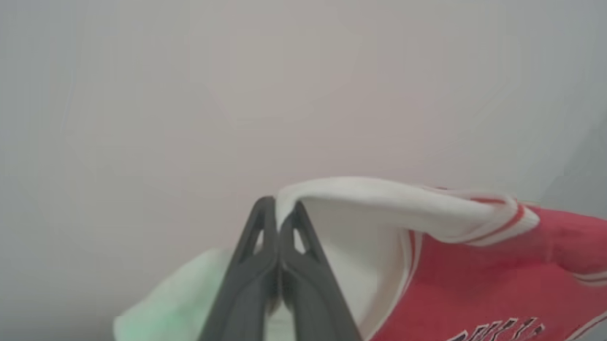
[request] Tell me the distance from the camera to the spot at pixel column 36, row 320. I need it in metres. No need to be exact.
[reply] 0.38m
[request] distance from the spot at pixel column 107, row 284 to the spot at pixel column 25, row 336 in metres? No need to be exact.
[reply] 0.12m
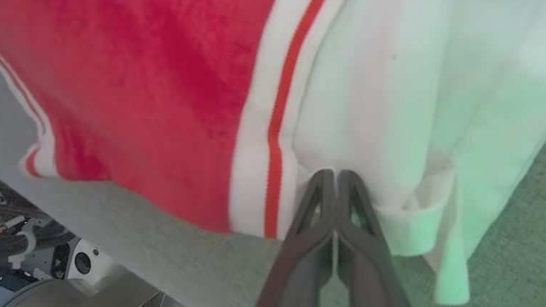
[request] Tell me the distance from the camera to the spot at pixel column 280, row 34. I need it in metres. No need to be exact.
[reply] 0.10m
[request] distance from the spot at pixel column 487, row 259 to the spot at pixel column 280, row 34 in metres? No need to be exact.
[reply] 0.08m
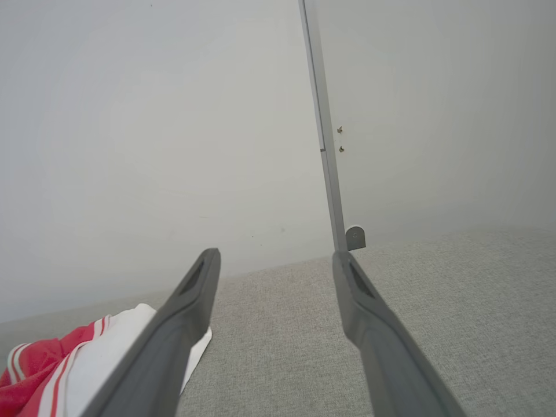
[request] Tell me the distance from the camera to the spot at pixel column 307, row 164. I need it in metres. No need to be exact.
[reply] 0.53m
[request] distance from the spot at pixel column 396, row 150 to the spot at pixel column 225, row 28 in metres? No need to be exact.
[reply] 0.38m
